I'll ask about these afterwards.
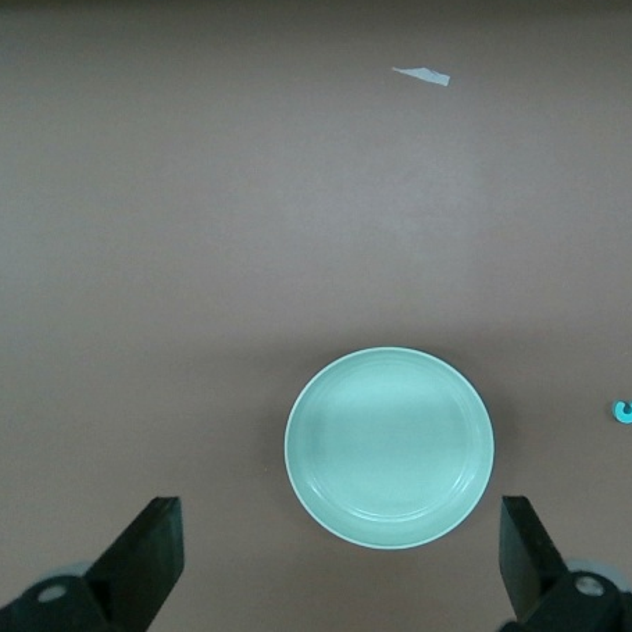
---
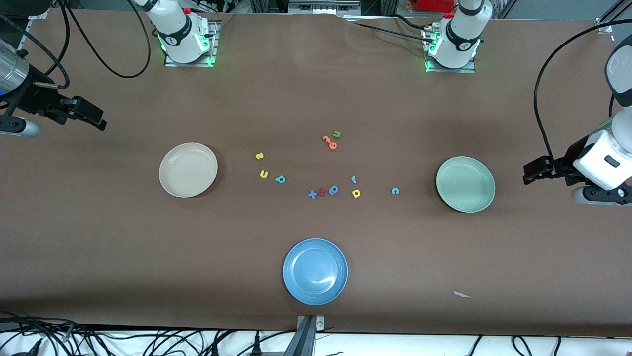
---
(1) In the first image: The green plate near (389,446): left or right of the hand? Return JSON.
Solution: {"value": "right"}
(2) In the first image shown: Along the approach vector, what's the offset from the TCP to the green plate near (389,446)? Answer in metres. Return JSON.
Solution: {"value_m": 0.354}
